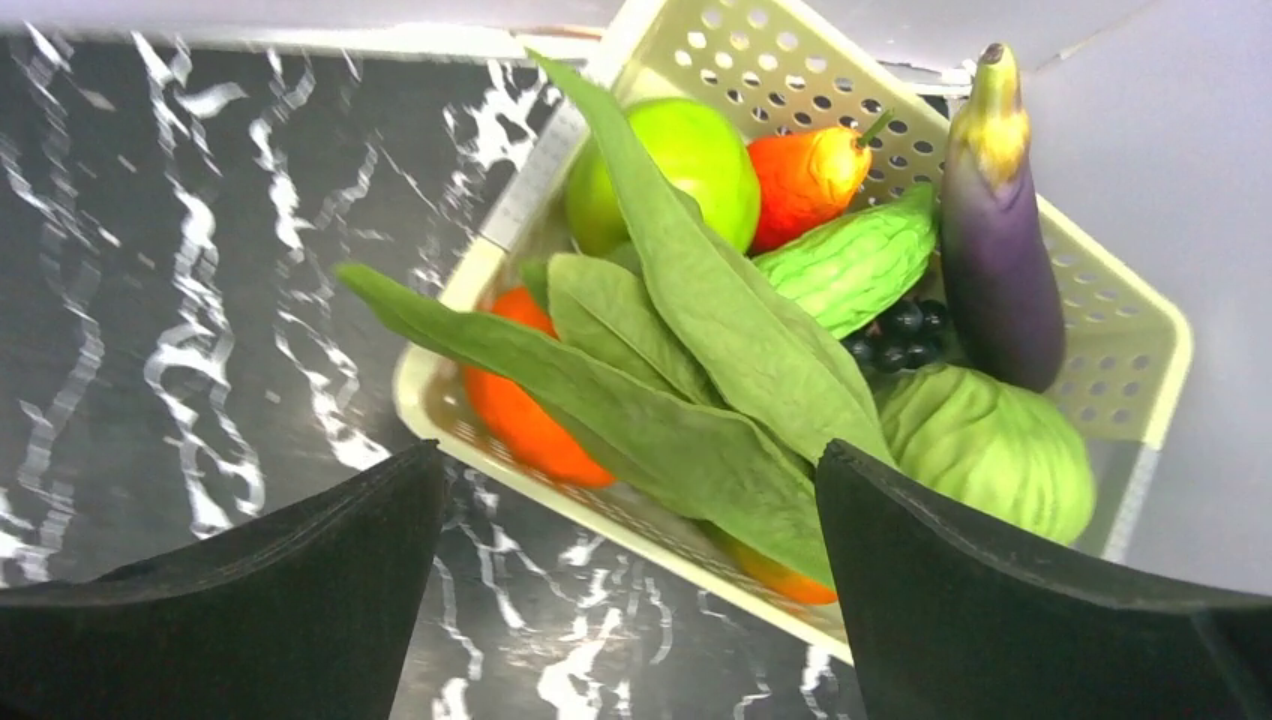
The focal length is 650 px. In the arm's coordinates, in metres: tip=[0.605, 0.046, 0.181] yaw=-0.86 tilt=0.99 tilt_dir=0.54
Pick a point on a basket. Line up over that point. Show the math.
Basket: pixel (1155, 323)
Spot straight below the gripper: (592, 445)
Offset right in the picture ≈ 0.276 m
Offset up in the picture ≈ 0.053 m
Picture right, in the arm's axes = (cos(yaw), sin(yaw)) = (cos(-0.86), sin(-0.86)) = (0.652, -0.758)
Picture up, in the arm's axes = (-sin(yaw), cos(yaw)) = (0.758, 0.652)
Move = offset right × picture right + offset up × picture up = 0.276 × (0.652, -0.758) + 0.053 × (0.758, 0.652) = (0.220, -0.175) m
Target = tip + move = (0.605, 0.046) + (0.220, -0.175) = (0.825, -0.129) m
Length of the move = √(0.220² + (-0.175)²) = 0.281 m
Already lined up (within 0.02 m)? 0.281 ≥ 0.02, so no
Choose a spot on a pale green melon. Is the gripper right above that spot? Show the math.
Pale green melon: pixel (990, 450)
Spot straight below the gripper: (592, 445)
Offset right in the picture ≈ 0.163 m
Offset up in the picture ≈ -0.005 m
Picture right, in the arm's axes = (cos(yaw), sin(yaw)) = (cos(-0.86), sin(-0.86)) = (0.652, -0.758)
Picture up, in the arm's axes = (-sin(yaw), cos(yaw)) = (0.758, 0.652)
Move = offset right × picture right + offset up × picture up = 0.163 × (0.652, -0.758) + (-0.005) × (0.758, 0.652) = (0.102, -0.127) m
Target = tip + move = (0.605, 0.046) + (0.102, -0.127) = (0.707, -0.081) m
Length of the move = √(0.102² + (-0.127)²) = 0.163 m
Lined up (within 0.02 m)? 0.163 ≥ 0.02, so no
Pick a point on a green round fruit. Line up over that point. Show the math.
Green round fruit: pixel (683, 150)
Spot straight below the gripper: (592, 445)
Offset right in the picture ≈ 0.041 m
Offset up in the picture ≈ 0.107 m
Picture right, in the arm's axes = (cos(yaw), sin(yaw)) = (cos(-0.86), sin(-0.86)) = (0.652, -0.758)
Picture up, in the arm's axes = (-sin(yaw), cos(yaw)) = (0.758, 0.652)
Move = offset right × picture right + offset up × picture up = 0.041 × (0.652, -0.758) + 0.107 × (0.758, 0.652) = (0.108, 0.039) m
Target = tip + move = (0.605, 0.046) + (0.108, 0.039) = (0.713, 0.085) m
Length of the move = √(0.108² + 0.039²) = 0.115 m
Already lined up (within 0.02 m)? 0.115 ≥ 0.02, so no
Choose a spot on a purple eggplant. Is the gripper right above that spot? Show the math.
Purple eggplant: pixel (998, 257)
Spot straight below the gripper: (592, 445)
Offset right in the picture ≈ 0.170 m
Offset up in the picture ≈ 0.072 m
Picture right, in the arm's axes = (cos(yaw), sin(yaw)) = (cos(-0.86), sin(-0.86)) = (0.652, -0.758)
Picture up, in the arm's axes = (-sin(yaw), cos(yaw)) = (0.758, 0.652)
Move = offset right × picture right + offset up × picture up = 0.170 × (0.652, -0.758) + 0.072 × (0.758, 0.652) = (0.165, -0.082) m
Target = tip + move = (0.605, 0.046) + (0.165, -0.082) = (0.770, -0.036) m
Length of the move = √(0.165² + (-0.082)²) = 0.184 m
Lined up (within 0.02 m)? 0.184 ≥ 0.02, so no
